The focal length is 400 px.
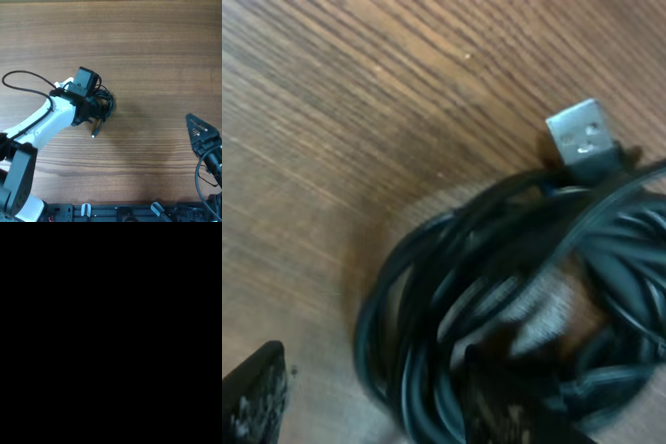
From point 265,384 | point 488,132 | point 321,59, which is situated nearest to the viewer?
point 265,384

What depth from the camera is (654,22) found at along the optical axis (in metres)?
0.126

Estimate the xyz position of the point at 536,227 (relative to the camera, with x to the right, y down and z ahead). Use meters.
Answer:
(0.024, 0.001, 0.113)

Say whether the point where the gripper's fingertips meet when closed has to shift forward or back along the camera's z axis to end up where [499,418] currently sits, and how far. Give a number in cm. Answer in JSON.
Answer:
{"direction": "back", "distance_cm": 2.2}

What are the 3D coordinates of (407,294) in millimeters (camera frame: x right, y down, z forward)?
(-11, 20, 112)

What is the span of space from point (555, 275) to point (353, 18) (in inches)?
3.73

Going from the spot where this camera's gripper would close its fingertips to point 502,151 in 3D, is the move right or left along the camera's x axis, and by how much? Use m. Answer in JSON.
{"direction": "right", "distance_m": 0.033}

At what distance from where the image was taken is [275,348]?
84 millimetres

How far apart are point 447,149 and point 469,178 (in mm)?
11

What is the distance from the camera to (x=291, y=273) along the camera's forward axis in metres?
0.105

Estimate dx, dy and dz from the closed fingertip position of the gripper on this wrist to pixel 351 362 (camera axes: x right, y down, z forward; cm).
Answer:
(-1.1, 0.8, 2.4)

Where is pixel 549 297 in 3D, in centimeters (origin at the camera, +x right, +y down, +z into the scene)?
(3.3, 2.4, 13.4)

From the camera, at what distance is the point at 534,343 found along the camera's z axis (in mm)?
137

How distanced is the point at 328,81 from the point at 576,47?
0.231 feet

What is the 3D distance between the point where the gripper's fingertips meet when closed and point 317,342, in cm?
2.8

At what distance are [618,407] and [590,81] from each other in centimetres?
10.6

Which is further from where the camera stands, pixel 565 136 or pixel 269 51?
pixel 565 136

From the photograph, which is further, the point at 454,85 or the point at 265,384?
the point at 454,85

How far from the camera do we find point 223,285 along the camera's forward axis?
0.099 m

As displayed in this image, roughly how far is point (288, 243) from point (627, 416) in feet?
0.464

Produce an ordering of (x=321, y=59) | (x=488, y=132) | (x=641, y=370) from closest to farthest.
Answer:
(x=321, y=59) < (x=488, y=132) < (x=641, y=370)

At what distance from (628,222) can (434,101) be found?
0.214ft

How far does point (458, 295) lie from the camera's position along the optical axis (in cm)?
11.1

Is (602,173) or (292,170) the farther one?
(602,173)

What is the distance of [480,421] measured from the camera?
82 millimetres

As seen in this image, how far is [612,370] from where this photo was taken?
137mm

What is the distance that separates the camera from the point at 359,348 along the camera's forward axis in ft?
0.368
